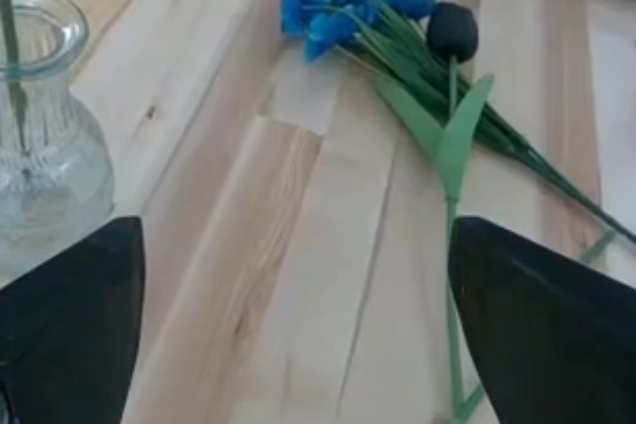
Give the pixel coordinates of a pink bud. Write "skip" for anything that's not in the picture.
skip
How far back from the lens is the dark bud in cm? Tell me briefly. Write "skip" for anything that's not in the picture.
Approximately 45 centimeters.
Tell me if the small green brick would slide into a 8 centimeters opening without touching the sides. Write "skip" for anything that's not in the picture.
skip
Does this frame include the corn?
no
